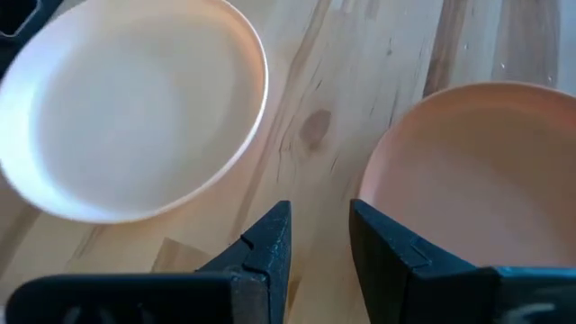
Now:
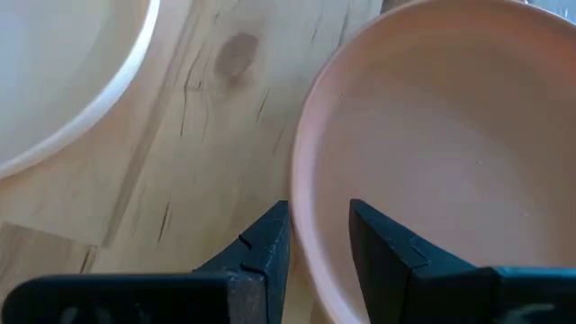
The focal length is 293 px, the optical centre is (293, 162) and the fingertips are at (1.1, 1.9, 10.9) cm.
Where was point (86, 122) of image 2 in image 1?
[223, 173]
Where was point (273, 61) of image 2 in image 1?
[342, 130]
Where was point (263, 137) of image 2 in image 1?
[334, 186]
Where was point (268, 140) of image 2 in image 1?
[338, 189]
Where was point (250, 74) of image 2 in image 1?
[326, 140]
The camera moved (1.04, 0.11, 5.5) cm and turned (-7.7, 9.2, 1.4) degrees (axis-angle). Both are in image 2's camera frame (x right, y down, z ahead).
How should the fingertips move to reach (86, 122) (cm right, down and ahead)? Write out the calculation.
In image 1: (223, 173)
Lens distortion: small
With the camera's turn undone = (223, 173) rotated by (7.7, -9.2, -1.4) degrees = (170, 135)
Disparity in x = 170 - 86 = 84 px
Pixels from centre = 170 - 293 = -123 px
Depth = (focal length * move right - pixels from centre * move ahead) / disparity = (293 * 1.04 - (-123) * 5.5) / 84 = (304.72 - (-676.5)) / 84 = 981.22 / 84 = 11.7 cm
Right of the camera = (x - centre x) * depth / focal length = (86 - 293) * 11.7 / 293 = -8.3 cm
Down from the camera = (y - centre y) * depth / focal length = (122 - 162) * 11.7 / 293 = -1.6 cm
From the fingertips = (right, down, depth) - fingertips = (-8.3, -1.6, 11.7) - (1.1, 1.9, 10.9) = (-9.4, -3.5, 0.8) cm
Would the fingertips close on that exact spot? no
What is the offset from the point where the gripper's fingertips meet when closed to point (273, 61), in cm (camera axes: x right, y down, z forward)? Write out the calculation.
In image 1: (342, 130)
Lens distortion: small
With the camera's turn undone = (342, 130) rotated by (7.7, -9.2, -1.4) degrees = (294, 89)
Disparity in y = 89 - 61 = 28 px
Pixels from centre = 89 - 162 = -73 px
Depth = (focal length * move down - pixels from centre * move ahead) / disparity = (293 * 0.11 - (-73) * 5.5) / 28 = (32.23 - (-401.5)) / 28 = 433.73 / 28 = 15.5 cm
Right of the camera = (x - centre x) * depth / focal length = (273 - 293) * 15.5 / 293 = -1.1 cm
Down from the camera = (y - centre y) * depth / focal length = (61 - 162) * 15.5 / 293 = -5.3 cm
From the fingertips = (right, down, depth) - fingertips = (-1.1, -5.3, 15.5) - (1.1, 1.9, 10.9) = (-2.2, -7.2, 4.6) cm
Would the fingertips close on that exact spot? no
